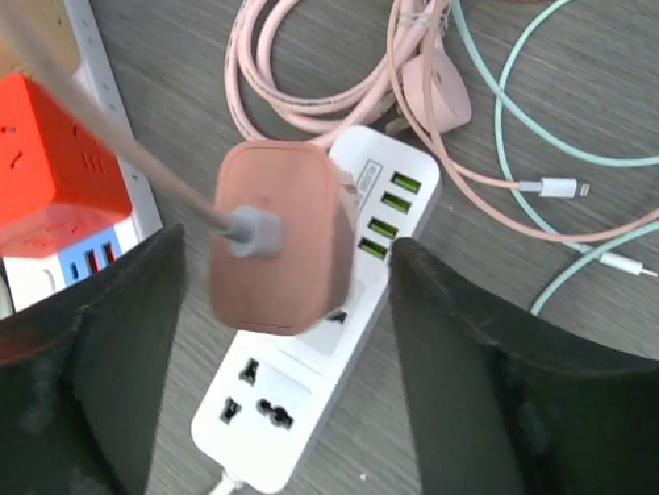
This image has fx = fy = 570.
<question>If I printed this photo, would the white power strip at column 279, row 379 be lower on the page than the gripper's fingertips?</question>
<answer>yes</answer>
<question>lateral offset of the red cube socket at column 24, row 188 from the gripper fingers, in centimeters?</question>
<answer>10.4 centimeters to the left</answer>
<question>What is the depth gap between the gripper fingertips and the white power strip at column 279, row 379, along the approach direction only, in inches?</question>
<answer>0.3 inches</answer>
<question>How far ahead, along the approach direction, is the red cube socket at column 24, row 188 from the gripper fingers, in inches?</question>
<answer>2.3 inches</answer>
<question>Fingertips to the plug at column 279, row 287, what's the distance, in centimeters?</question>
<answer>1.1 centimeters</answer>
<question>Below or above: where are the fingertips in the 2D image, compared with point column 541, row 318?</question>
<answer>above</answer>
